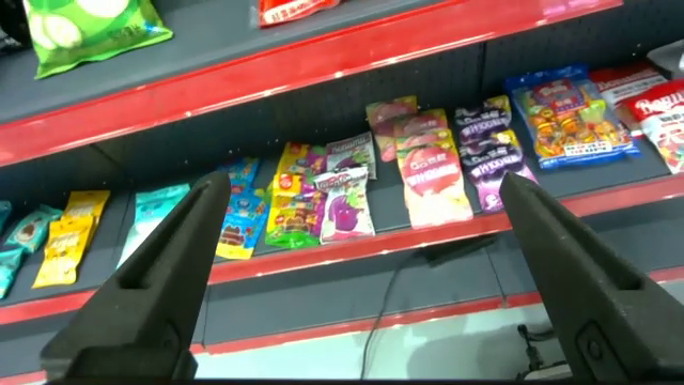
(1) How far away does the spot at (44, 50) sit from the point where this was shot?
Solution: The distance from the camera to the spot at (44, 50) comes out to 38.3 centimeters.
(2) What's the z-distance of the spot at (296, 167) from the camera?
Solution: The distance from the camera to the spot at (296, 167) is 74.7 centimeters.
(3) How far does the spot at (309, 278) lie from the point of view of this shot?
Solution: The spot at (309, 278) has a depth from the camera of 102.3 centimeters.
